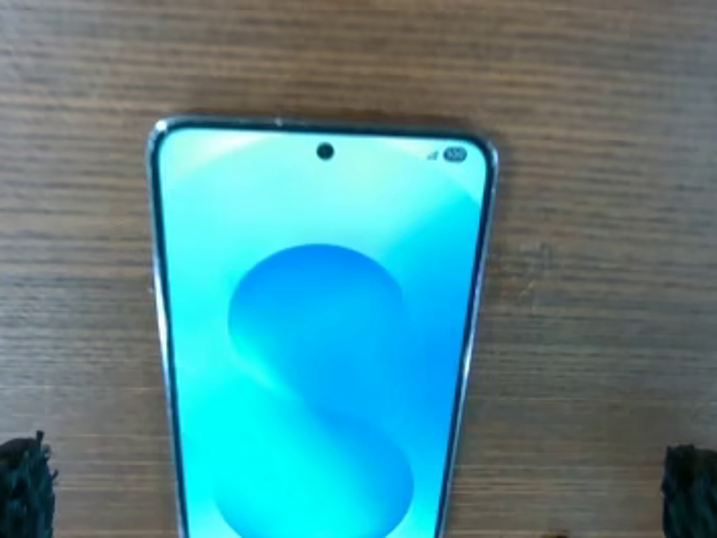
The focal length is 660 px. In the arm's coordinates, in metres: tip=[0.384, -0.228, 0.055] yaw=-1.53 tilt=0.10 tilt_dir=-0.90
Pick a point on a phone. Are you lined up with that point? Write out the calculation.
Phone: pixel (321, 218)
Where the gripper would land: (345, 300)
Error right in the image ≈ -0.005 m
Error up in the image ≈ 0.020 m
Image right, in the arm's axes = (cos(yaw), sin(yaw)) = (cos(-1.53), sin(-1.53)) = (0.041, -0.999)
Image up, in the arm's axes = (-sin(yaw), cos(yaw)) = (0.999, 0.041)
Move = error right × image right + error up × image up = -0.005 × (0.041, -0.999) + 0.020 × (0.999, 0.041) = (0.020, 0.006) m
Goal = tip + move = (0.384, -0.228) + (0.020, 0.006) = (0.404, -0.222) m
Distance to move = √(0.020² + 0.006²) = 0.021 m
Lined up (within 0.02 m)? 0.021 ≥ 0.02, so no
